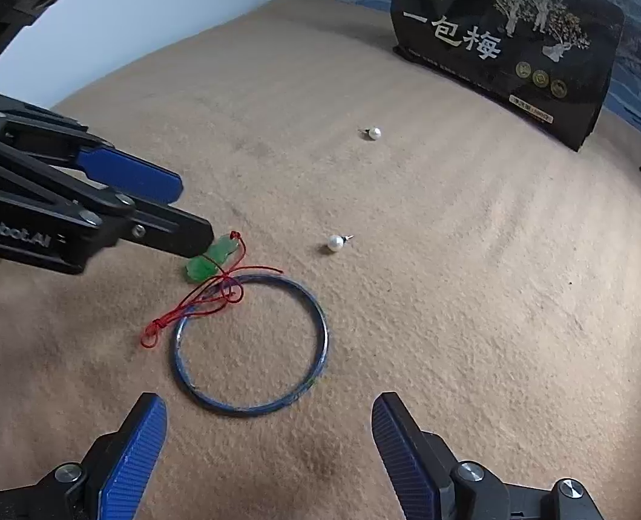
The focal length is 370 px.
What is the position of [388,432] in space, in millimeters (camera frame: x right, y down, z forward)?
(21, 50, 101)

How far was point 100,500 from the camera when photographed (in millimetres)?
56

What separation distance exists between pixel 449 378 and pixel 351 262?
0.242 ft

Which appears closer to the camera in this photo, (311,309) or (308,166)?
(311,309)

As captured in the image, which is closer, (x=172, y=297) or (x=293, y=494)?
(x=293, y=494)

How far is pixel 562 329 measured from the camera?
164 millimetres

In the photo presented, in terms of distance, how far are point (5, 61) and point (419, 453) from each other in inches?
18.96

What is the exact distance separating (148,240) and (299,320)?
7.5 centimetres

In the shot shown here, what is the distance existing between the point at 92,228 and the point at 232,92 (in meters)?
0.255

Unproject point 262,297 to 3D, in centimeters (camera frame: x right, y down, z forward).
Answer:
(-2.7, 1.8, 17.4)

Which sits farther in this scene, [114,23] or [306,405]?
[114,23]

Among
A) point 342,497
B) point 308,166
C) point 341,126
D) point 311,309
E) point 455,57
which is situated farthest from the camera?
point 455,57

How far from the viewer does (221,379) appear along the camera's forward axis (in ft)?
0.490

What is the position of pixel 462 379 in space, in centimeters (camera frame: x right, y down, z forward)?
(6.3, 5.0, 14.9)

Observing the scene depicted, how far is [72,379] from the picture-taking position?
0.145m

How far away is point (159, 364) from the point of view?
0.501 feet

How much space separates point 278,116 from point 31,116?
182mm

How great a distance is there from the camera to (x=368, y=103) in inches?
11.38

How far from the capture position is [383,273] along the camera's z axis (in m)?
0.184

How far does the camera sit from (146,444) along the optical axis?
0.286ft

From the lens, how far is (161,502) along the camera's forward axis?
115 millimetres

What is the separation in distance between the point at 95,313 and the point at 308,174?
0.149m

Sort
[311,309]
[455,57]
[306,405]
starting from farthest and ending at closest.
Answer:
[455,57]
[311,309]
[306,405]
